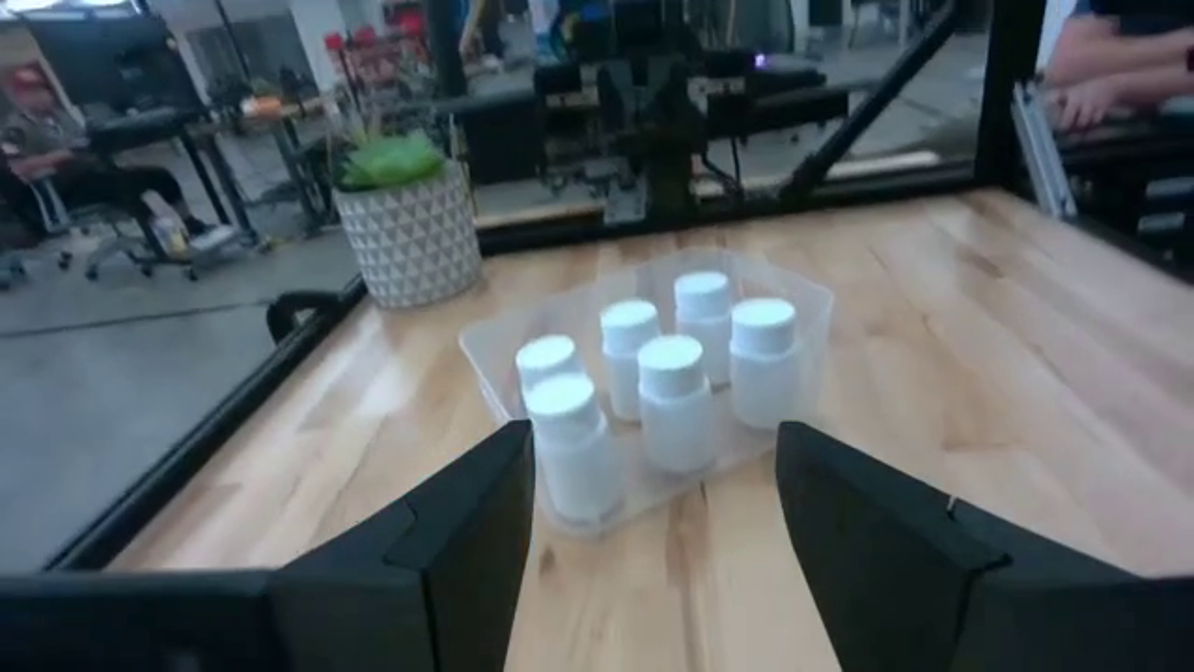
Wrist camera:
Measured along its longest side, the bottle near 674,381 is about 80 mm.
A gripper closing on the bottle near 674,381 needs an opening of about 40 mm.
The real width of the white cap near 765,316 is roughly 36 mm.
